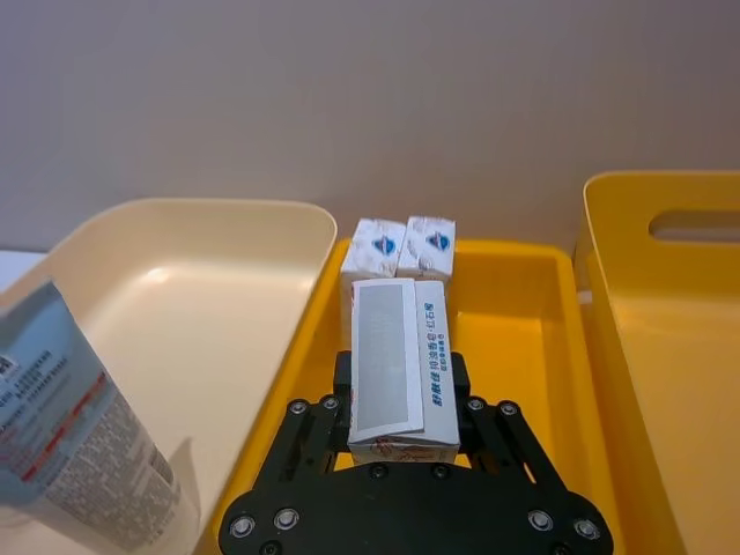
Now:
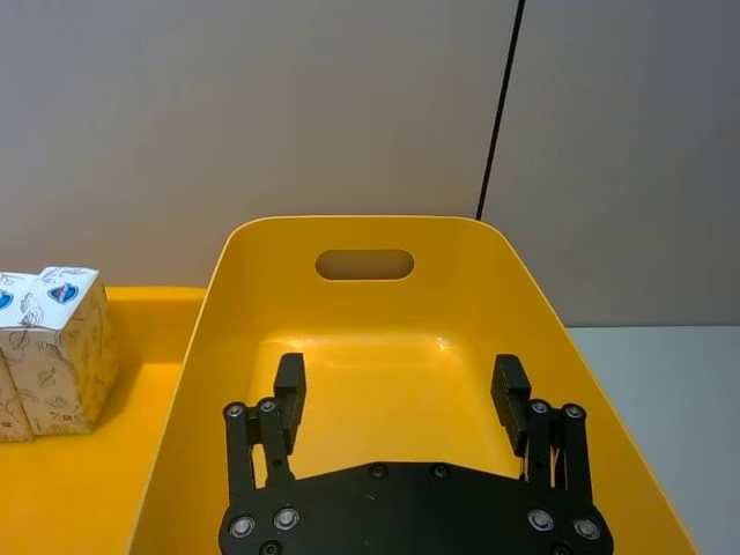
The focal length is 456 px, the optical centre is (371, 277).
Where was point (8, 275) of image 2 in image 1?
[382, 222]
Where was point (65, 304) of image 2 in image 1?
[444, 252]
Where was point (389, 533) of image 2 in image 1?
on the gripper
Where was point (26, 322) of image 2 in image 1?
[422, 265]
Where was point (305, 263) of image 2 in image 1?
[639, 222]
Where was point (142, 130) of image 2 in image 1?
[505, 84]
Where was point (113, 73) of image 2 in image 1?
[495, 27]
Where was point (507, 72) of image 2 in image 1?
out of view
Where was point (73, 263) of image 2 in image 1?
[400, 215]
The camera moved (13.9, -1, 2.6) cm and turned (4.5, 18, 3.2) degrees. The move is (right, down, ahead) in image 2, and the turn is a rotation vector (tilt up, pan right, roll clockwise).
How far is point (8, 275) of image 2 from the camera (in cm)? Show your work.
In image 1: (382, 222)
Lens distortion: small
With the camera's turn undone = (382, 222) rotated by (-4.5, -18, -3.2) degrees = (233, 260)
Shift in x = 233 - 8 = 225 px
Pixels from centre = 233 - 371 = -138 px
Depth = (focal length * move right - pixels from centre * move ahead) / shift = (456 * 13.9 - (-138) * 2.6) / 225 = (6338.4 - (-358.8)) / 225 = 6697.2 / 225 = 29.8 cm
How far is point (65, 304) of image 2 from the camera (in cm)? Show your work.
In image 1: (444, 252)
Lens distortion: small
With the camera's turn undone = (444, 252) rotated by (-4.5, -18, -3.2) degrees = (299, 288)
Shift in x = 299 - 65 = 234 px
Pixels from centre = 299 - 371 = -72 px
Depth = (focal length * move right - pixels from centre * move ahead) / shift = (456 * 13.9 - (-72) * 2.6) / 234 = (6338.4 - (-187.2)) / 234 = 6525.6 / 234 = 27.9 cm
